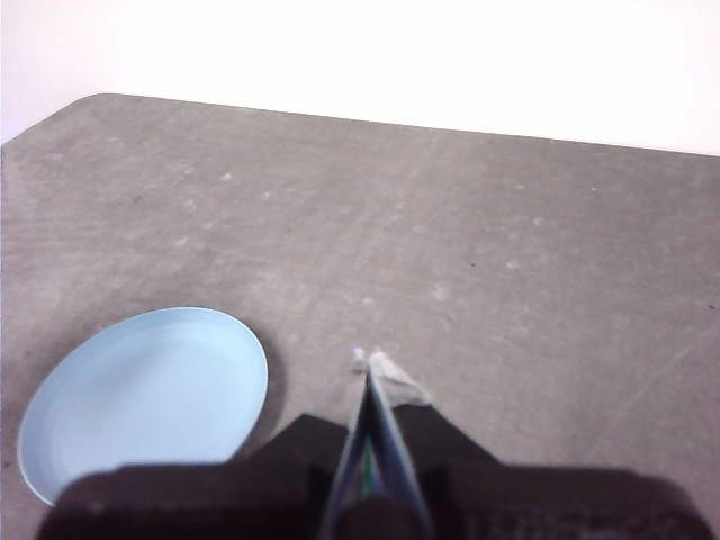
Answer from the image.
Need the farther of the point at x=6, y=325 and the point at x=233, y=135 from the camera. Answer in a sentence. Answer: The point at x=233, y=135 is the farther one.
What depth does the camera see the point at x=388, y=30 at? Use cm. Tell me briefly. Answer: 71.5 cm or so.
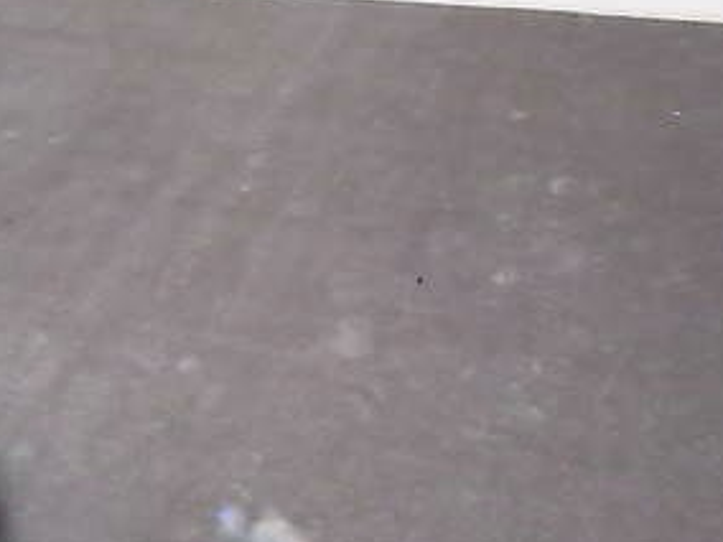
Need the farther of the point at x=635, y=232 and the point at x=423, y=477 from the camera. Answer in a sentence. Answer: The point at x=635, y=232 is the farther one.
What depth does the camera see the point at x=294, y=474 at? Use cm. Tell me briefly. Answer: 47.3 cm or so.
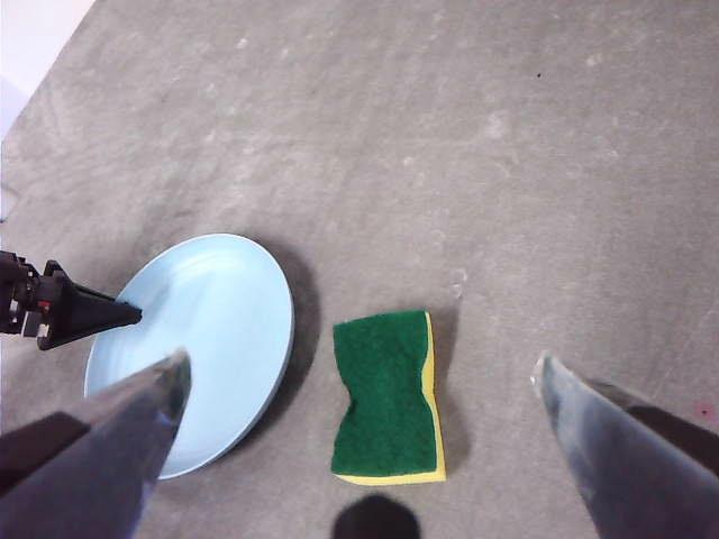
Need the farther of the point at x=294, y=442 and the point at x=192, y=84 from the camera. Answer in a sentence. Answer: The point at x=192, y=84 is the farther one.
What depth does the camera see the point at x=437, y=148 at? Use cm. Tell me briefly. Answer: 42.2 cm or so.
